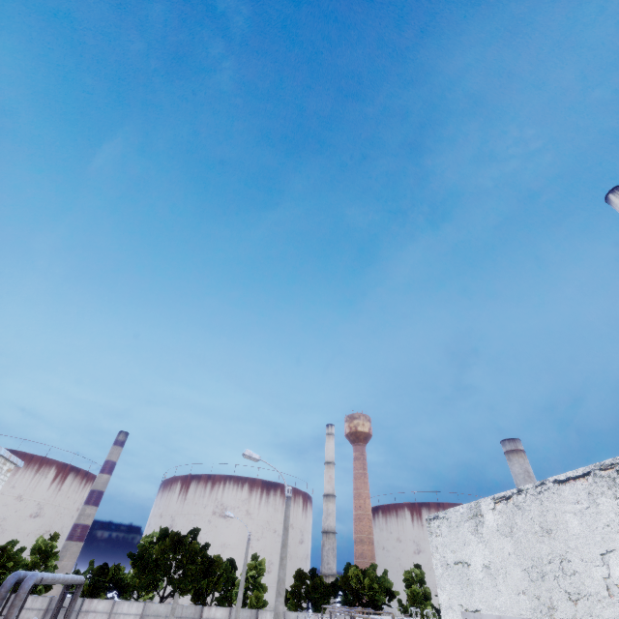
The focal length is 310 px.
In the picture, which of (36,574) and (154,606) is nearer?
(36,574)

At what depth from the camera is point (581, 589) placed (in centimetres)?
706

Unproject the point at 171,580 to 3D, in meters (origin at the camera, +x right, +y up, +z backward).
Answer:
(-14.90, -29.34, -33.47)

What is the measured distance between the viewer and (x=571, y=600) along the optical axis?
7223mm

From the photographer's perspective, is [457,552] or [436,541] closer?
[457,552]

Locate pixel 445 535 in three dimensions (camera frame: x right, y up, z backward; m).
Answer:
(5.09, -8.46, -11.59)

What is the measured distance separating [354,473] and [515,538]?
7727 cm

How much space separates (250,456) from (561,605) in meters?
11.5

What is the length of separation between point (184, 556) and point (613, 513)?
40939 mm

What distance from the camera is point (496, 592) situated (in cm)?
909

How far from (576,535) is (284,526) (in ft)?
33.8

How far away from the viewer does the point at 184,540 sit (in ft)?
118

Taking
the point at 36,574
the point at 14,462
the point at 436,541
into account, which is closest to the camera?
the point at 436,541

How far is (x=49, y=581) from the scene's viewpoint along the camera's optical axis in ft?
72.1

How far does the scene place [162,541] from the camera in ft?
118

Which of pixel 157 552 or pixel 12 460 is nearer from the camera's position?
pixel 12 460

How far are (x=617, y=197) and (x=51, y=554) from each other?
6591 centimetres

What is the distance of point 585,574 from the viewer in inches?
277

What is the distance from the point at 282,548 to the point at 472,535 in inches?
290

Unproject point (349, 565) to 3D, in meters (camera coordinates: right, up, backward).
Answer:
(5.45, -34.72, -42.00)

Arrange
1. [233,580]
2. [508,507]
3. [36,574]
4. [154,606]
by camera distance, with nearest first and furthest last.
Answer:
1. [508,507]
2. [36,574]
3. [154,606]
4. [233,580]

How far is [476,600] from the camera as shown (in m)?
9.71

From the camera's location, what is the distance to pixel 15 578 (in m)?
19.7
